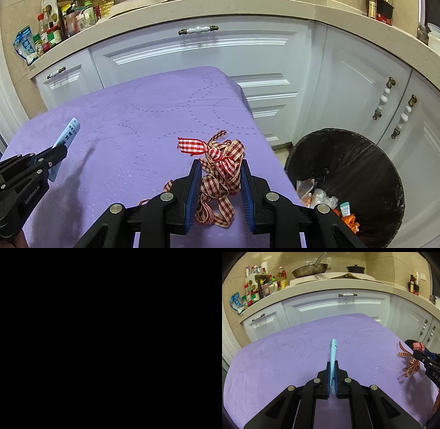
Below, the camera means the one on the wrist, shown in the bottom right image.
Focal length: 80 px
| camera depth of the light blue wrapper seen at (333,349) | 13 centimeters |
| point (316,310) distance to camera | 48 centimeters |
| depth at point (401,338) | 52 centimeters |
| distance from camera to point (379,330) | 26 centimeters |
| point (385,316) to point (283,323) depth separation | 15 centimeters |
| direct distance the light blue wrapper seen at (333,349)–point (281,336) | 25 centimeters |
